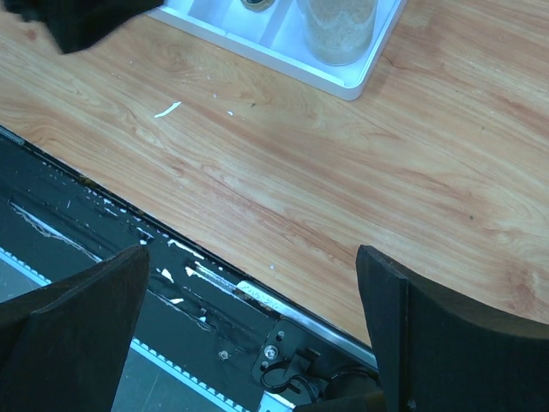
### Report the distance the white tray at [262, 36] lies ahead of the fingertips along the gripper's heading.
a: 1232 mm b: 289 mm c: 759 mm d: 468 mm
b

